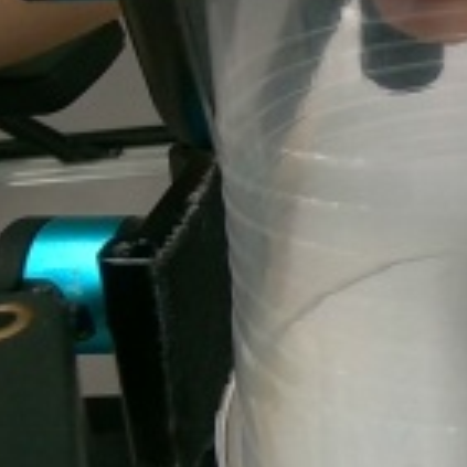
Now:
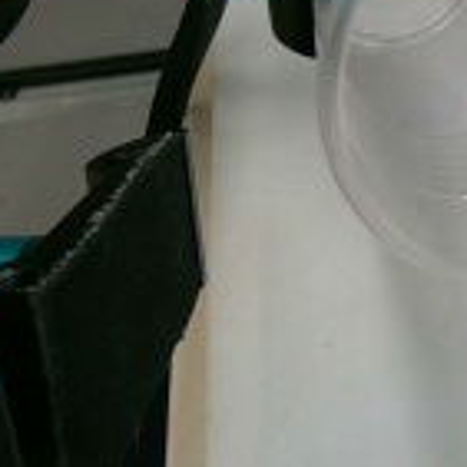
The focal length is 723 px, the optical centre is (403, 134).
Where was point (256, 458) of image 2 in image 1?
out of view
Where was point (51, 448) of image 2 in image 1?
on the gripper
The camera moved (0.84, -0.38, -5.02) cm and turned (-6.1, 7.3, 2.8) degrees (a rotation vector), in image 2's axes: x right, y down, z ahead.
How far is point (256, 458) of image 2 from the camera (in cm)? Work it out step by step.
Same point in image 1: out of view, so can't triangulate
Estimated depth ≈ 23.8 cm
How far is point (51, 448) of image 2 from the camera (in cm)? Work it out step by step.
Same point in image 1: it moves with the camera, so can't triangulate
Estimated depth ≈ 6.4 cm
